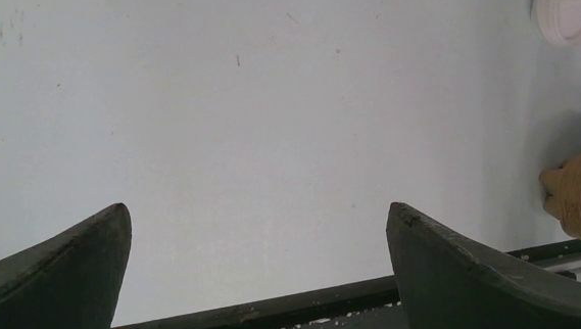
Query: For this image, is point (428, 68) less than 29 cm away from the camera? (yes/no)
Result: no
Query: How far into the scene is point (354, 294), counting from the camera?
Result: 49.8 cm
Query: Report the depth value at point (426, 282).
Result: 11.7 cm
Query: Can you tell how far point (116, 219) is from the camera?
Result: 13.1 cm
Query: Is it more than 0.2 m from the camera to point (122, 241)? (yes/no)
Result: no
